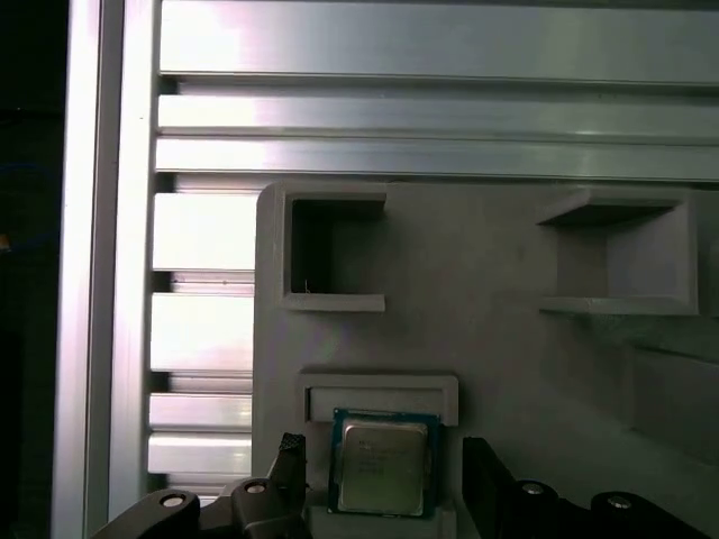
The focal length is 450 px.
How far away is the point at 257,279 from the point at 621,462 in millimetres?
156

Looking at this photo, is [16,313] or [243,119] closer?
[243,119]

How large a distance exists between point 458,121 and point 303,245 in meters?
0.084

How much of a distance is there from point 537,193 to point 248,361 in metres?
0.131

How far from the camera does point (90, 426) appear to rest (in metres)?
0.175

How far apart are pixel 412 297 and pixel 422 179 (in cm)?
4.8

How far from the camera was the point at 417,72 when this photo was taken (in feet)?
0.587

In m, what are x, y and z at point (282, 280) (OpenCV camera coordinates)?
(-0.023, 0.002, 0.130)

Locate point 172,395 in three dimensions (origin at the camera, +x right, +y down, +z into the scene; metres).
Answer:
(-0.075, 0.048, 0.176)

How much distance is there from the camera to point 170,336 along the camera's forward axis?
0.176 m

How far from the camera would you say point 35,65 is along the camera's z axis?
103.3 cm

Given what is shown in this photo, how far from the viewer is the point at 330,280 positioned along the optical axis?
170mm

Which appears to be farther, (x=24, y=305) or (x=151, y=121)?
(x=24, y=305)

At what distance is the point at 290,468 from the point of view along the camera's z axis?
12.5 centimetres

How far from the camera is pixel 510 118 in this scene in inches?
7.08

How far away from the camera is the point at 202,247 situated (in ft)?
0.581

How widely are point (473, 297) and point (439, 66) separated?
94 mm

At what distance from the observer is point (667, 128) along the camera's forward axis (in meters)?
0.180

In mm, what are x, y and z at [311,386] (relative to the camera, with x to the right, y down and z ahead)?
(-17, 40, 159)

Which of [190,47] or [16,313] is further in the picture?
[16,313]

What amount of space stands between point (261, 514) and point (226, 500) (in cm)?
1.8
